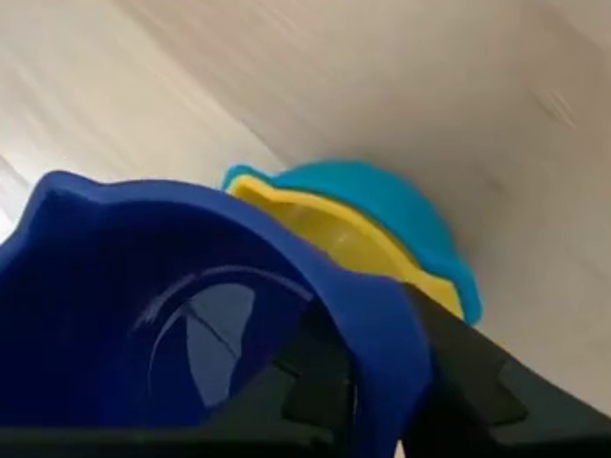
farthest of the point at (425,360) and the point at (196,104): the point at (196,104)
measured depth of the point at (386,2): 17.6 cm
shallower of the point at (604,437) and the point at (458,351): the point at (604,437)
